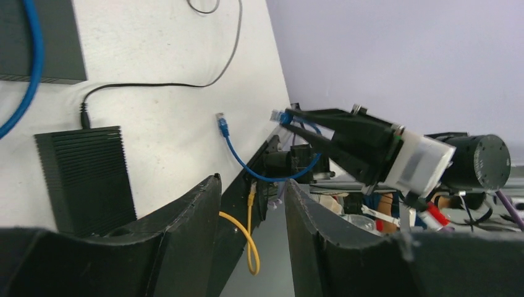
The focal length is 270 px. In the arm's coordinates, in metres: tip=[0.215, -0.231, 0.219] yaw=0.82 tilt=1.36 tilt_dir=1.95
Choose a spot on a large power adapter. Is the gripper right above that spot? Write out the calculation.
Large power adapter: pixel (82, 158)
Going straight down, the gripper lands at: (65, 188)
Offset right in the picture ≈ 0.010 m
Offset up in the picture ≈ 0.029 m
Picture right, in the arm's axes = (cos(yaw), sin(yaw)) = (cos(0.82), sin(0.82)) = (0.682, 0.731)
Picture up, in the arm's axes = (-sin(yaw), cos(yaw)) = (-0.731, 0.682)
Move = offset right * picture right + offset up * picture up = 0.010 * (0.682, 0.731) + 0.029 * (-0.731, 0.682) = (-0.014, 0.027) m
New position = tip + move = (0.215, -0.231) + (-0.014, 0.027) = (0.201, -0.204) m
Distance to move = sqrt((-0.014)^2 + 0.027^2) = 0.030 m
Lined up (within 0.02 m)? 0.030 >= 0.02, so no
